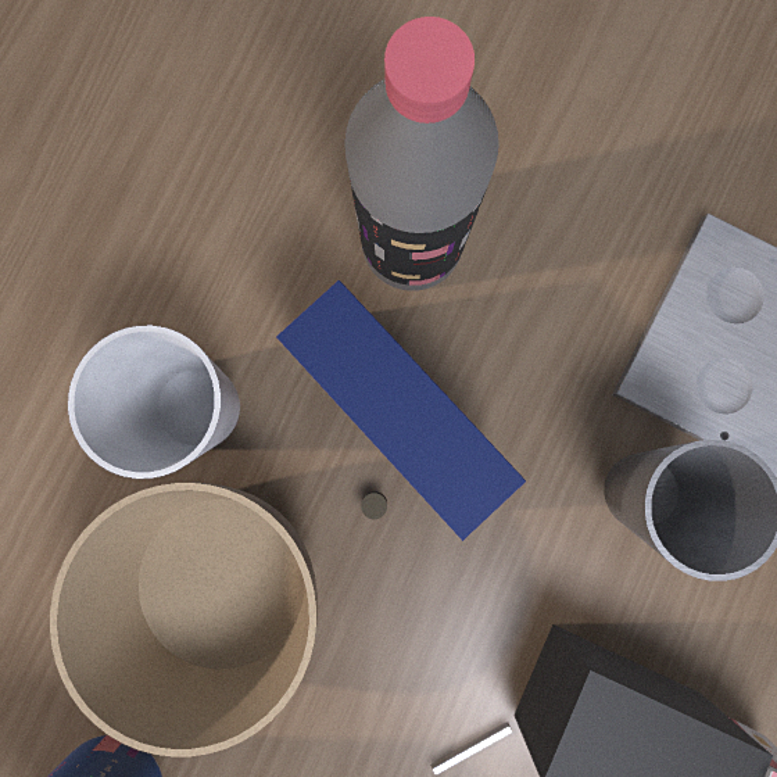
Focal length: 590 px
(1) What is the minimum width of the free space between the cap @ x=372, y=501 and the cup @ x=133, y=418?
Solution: 0.092 metres.
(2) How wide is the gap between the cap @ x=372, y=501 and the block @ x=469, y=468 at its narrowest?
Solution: 0.021 metres.
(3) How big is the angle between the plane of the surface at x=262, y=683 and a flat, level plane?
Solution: 78°.
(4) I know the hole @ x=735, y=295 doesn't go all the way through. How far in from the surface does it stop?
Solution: 0.006 metres.
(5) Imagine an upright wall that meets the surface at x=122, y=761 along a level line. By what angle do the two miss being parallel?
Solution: 0°.
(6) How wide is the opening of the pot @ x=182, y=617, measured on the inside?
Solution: 0.128 metres.
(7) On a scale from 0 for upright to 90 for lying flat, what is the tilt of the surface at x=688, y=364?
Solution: 90°.
